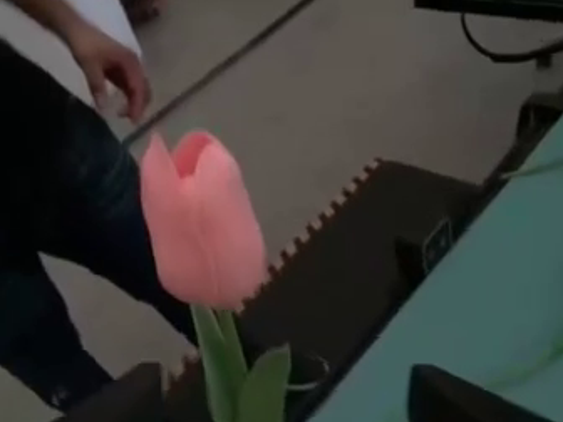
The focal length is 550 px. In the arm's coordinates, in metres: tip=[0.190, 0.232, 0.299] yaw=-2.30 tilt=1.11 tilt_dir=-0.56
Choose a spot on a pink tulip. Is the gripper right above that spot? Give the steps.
Pink tulip: at (201, 223)
Where the gripper would land: below the image
Error right in the image: about -0.018 m
Error up in the image: about 0.044 m
Image right, in the arm's axes = (cos(yaw), sin(yaw)) = (cos(-2.30), sin(-2.30)) = (-0.666, -0.746)
Image up, in the arm's axes = (-sin(yaw), cos(yaw)) = (0.746, -0.666)
Move = error right * image right + error up * image up = -0.018 * (-0.666, -0.746) + 0.044 * (0.746, -0.666) = (0.045, -0.016) m
New position = tip + move = (0.190, 0.232) + (0.045, -0.016) = (0.235, 0.216) m
Distance to move = sqrt(0.045^2 + (-0.016)^2) = 0.048 m
Lined up (within 0.02 m)? 0.048 >= 0.02, so no
